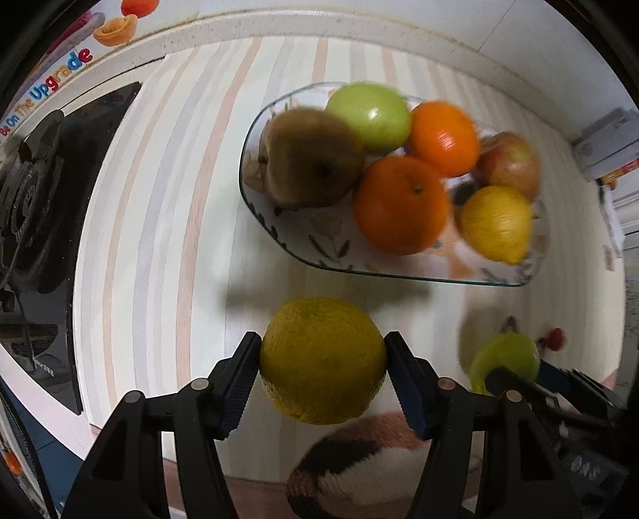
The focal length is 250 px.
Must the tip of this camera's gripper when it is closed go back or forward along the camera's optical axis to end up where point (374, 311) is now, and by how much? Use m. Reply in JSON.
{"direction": "forward", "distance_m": 0.038}

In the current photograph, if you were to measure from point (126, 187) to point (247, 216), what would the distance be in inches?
5.20

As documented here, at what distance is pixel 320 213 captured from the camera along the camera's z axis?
164 mm

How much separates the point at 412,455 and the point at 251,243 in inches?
8.66

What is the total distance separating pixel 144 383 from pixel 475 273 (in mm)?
274

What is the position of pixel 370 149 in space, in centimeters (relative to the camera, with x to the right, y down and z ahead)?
(3.4, -8.3, 15.0)

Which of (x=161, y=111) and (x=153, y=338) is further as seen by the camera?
(x=161, y=111)

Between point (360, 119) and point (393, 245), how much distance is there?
8.2cm

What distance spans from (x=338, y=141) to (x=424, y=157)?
0.261 feet

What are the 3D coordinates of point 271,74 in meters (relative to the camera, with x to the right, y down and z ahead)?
(-0.052, -0.204, 0.188)

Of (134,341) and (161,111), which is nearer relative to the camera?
(134,341)

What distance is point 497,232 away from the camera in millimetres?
126

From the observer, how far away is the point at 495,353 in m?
0.123

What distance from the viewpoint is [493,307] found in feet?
0.581

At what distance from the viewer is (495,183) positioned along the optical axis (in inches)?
5.80

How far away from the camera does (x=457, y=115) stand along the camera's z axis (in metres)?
0.129

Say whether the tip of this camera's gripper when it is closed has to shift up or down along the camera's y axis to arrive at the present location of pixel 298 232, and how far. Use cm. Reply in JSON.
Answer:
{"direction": "up", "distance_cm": 6.0}

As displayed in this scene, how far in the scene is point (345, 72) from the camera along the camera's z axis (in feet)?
0.640

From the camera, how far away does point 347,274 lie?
170mm

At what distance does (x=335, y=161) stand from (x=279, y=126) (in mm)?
35

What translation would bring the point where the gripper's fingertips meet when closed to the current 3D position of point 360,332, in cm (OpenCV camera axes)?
(1.6, -1.0, -3.4)

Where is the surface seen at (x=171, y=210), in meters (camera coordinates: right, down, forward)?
(-0.119, -0.049, 0.165)

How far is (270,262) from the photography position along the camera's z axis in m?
0.167

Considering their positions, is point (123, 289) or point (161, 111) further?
point (161, 111)

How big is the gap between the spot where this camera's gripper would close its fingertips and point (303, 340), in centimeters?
4.2
